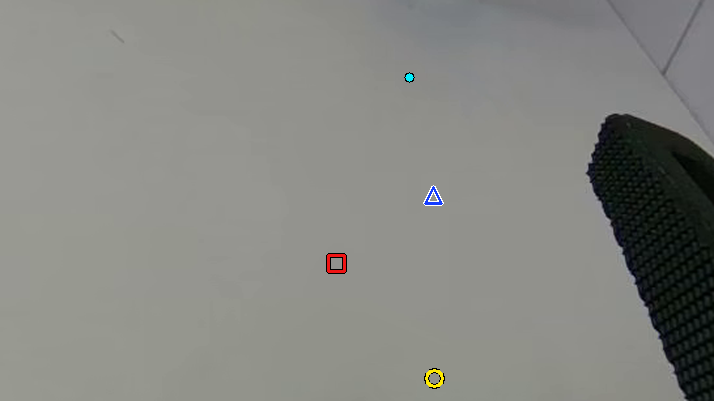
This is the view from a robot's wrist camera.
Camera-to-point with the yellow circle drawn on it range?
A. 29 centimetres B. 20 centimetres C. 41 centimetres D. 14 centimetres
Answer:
A
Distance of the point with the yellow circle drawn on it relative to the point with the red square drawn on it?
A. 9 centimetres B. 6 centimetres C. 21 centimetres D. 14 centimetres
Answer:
B
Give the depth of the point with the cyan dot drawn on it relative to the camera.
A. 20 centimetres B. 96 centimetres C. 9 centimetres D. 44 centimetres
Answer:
D
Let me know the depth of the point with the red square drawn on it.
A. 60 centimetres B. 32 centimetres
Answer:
B
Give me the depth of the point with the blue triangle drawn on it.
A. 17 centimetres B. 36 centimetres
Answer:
B
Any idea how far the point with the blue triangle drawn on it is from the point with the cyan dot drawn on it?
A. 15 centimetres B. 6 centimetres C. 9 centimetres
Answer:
C
